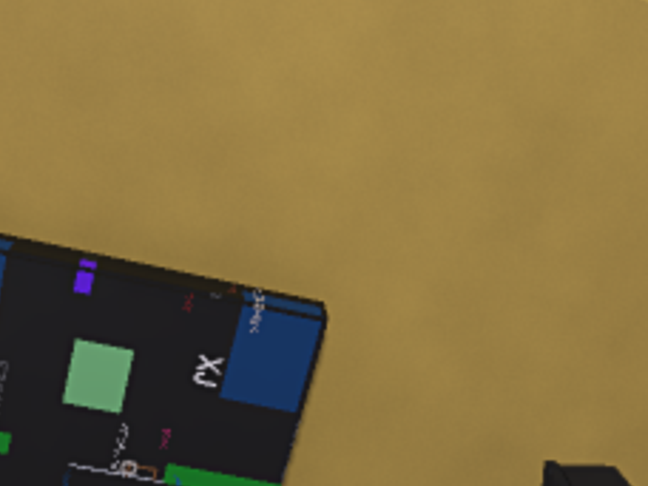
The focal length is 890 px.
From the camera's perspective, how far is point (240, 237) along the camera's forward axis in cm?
22.0

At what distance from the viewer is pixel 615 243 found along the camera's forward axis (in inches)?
9.10

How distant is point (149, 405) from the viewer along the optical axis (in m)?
0.220

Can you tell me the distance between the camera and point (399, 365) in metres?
0.236

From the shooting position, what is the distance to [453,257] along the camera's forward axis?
0.747 feet

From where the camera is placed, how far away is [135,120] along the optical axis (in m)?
0.208

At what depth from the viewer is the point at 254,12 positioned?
0.203 metres
